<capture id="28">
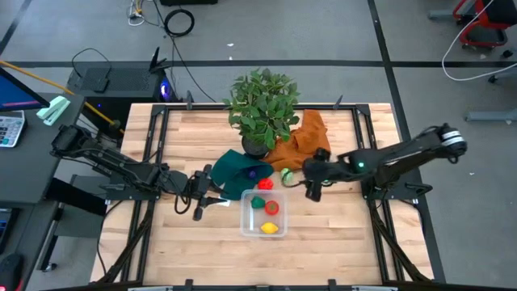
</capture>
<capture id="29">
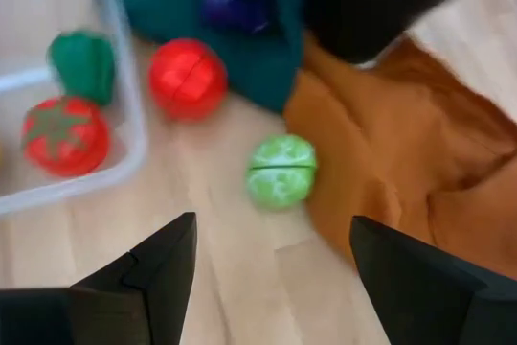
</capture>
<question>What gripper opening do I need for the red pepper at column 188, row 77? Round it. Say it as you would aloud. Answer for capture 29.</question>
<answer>Two inches</answer>
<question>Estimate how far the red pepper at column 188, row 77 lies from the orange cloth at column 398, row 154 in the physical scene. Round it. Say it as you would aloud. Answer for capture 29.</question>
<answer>Six inches</answer>
